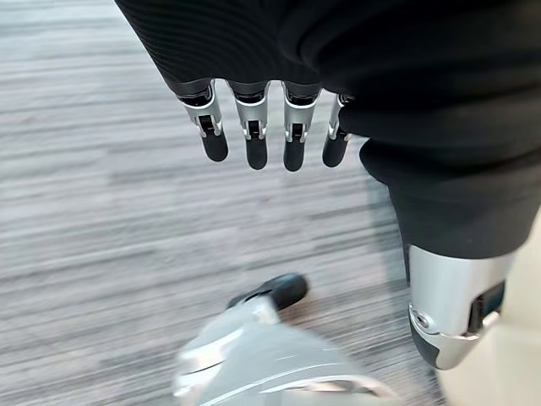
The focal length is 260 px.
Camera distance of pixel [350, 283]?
Around 24.3 inches.
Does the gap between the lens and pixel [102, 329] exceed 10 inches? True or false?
true
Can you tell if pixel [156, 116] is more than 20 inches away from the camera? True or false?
true
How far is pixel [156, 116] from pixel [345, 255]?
That's roughly 21.9 inches.
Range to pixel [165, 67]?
Roughly 3.5 inches from the viewpoint.
